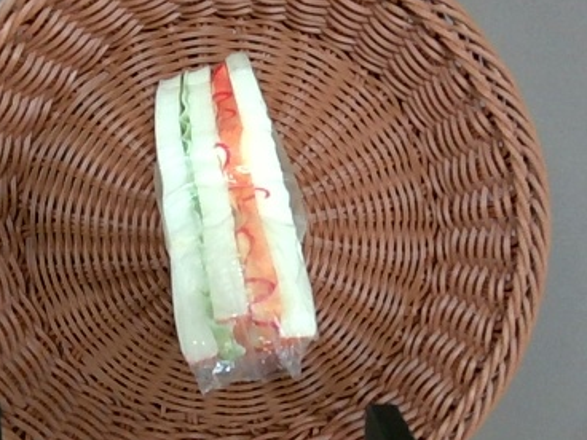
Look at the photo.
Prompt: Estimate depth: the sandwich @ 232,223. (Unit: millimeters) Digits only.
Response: 227

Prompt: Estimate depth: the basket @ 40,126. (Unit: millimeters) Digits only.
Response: 303

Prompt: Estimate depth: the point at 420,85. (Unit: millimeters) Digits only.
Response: 308

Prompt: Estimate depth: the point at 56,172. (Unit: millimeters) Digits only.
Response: 308

